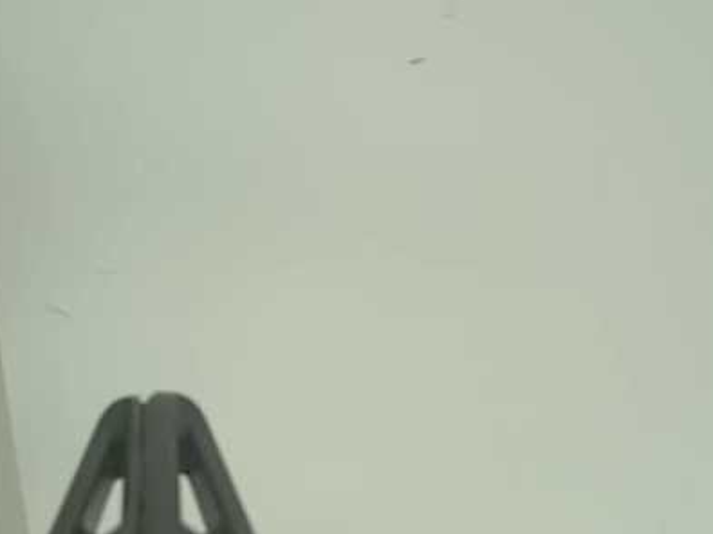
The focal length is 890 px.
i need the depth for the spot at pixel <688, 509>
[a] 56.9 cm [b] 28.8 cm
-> a
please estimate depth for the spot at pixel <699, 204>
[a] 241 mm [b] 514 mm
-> b
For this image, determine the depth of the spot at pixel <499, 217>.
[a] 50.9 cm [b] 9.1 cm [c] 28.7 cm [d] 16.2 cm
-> a
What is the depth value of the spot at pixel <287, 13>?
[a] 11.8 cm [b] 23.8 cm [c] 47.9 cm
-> c
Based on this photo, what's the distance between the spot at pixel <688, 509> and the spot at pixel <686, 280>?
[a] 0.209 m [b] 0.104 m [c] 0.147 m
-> c
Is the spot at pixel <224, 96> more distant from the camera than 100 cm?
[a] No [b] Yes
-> a
